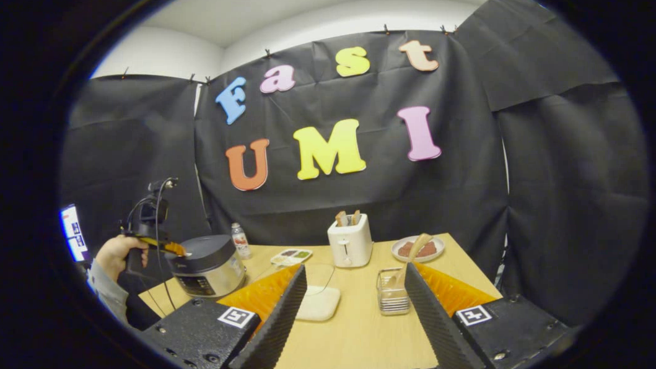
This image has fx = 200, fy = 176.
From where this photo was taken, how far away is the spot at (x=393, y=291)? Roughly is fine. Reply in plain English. The camera's distance to the spot at (x=393, y=291) comes out to 360 millimeters.
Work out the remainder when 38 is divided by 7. The remainder is 3.
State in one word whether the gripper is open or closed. Open
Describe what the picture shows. A gripper with orange and black fingers faces a wooden table holding kitchen items, with colorful letters spelling "Fast UMI" on a black curtain behind it.
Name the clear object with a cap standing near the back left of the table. A plastic bottle
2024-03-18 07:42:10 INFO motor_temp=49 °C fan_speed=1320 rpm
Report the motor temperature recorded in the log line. The motor temperature was 49 °C.
